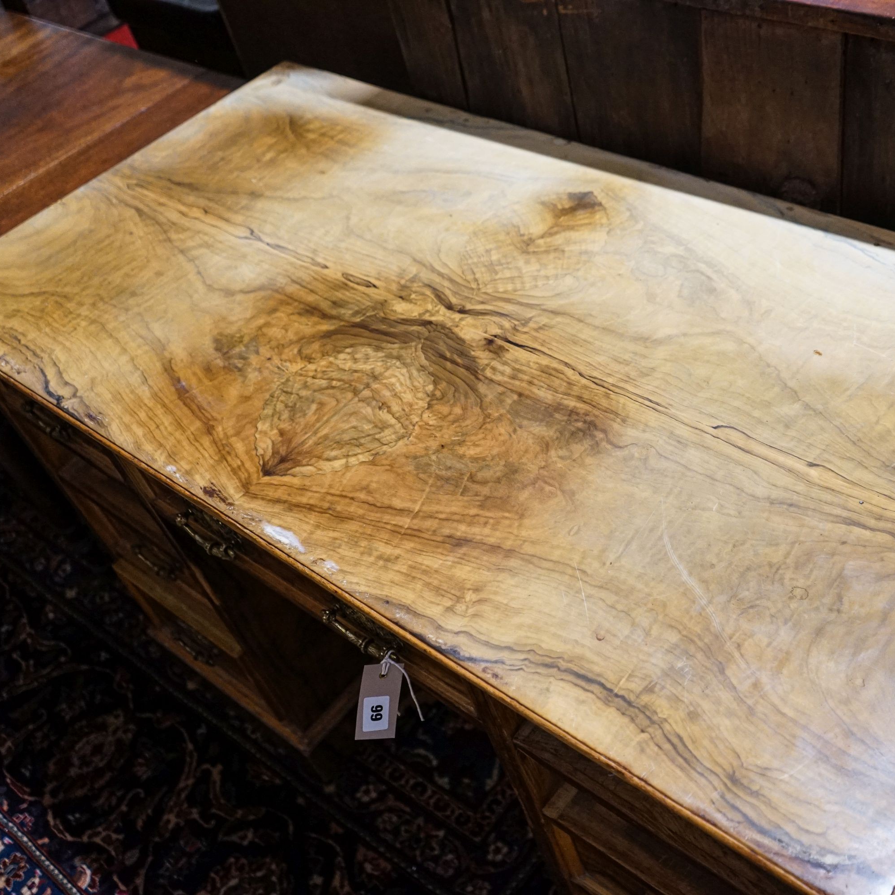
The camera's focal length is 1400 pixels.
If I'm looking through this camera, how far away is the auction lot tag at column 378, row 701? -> Depth: 1421 mm.
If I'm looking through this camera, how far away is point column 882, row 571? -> Depth: 1242 mm.
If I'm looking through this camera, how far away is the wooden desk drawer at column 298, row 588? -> Depth: 1544 mm.
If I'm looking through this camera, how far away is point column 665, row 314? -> Depth: 1497 mm.
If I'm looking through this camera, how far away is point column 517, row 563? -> Depth: 1294 mm.
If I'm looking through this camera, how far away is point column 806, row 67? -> Depth: 1542 mm.
